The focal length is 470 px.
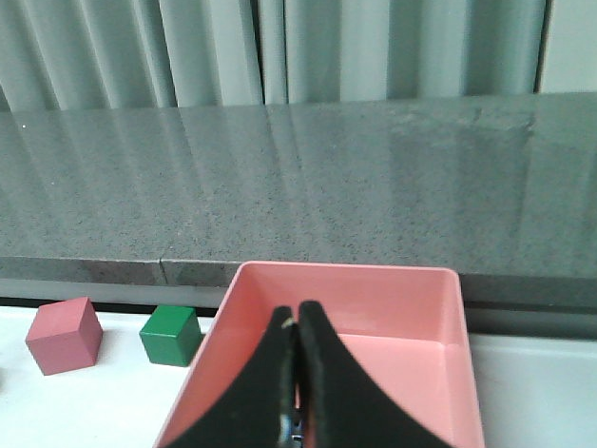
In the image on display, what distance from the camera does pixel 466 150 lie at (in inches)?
30.44

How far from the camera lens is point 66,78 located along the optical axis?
118.2 centimetres

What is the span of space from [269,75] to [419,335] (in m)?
0.733

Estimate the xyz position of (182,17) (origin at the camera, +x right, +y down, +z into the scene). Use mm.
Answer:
(-262, -465, 1047)

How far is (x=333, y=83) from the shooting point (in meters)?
1.097

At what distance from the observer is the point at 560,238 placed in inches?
21.29

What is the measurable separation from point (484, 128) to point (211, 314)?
0.584 metres

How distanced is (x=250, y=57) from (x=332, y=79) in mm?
195

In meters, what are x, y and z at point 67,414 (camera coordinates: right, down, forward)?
(-0.250, 0.205, 0.513)

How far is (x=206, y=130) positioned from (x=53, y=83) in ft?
1.646

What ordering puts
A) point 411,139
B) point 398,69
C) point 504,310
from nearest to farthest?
point 504,310, point 411,139, point 398,69

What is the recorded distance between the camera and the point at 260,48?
3.455ft

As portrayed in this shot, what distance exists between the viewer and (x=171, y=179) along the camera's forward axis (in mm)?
775

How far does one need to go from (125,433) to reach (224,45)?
83.4 cm

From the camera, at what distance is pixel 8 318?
658mm

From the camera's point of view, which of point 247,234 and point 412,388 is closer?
point 412,388

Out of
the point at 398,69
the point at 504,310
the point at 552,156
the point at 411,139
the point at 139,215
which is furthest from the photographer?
the point at 398,69

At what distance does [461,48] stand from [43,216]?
0.852 metres

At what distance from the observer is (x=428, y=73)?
3.421 feet

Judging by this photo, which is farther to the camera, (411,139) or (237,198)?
(411,139)

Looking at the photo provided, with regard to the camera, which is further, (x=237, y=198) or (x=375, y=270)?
(x=237, y=198)

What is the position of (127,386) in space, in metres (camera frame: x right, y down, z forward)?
(-0.193, 0.184, 0.537)

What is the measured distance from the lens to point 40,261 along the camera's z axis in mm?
608
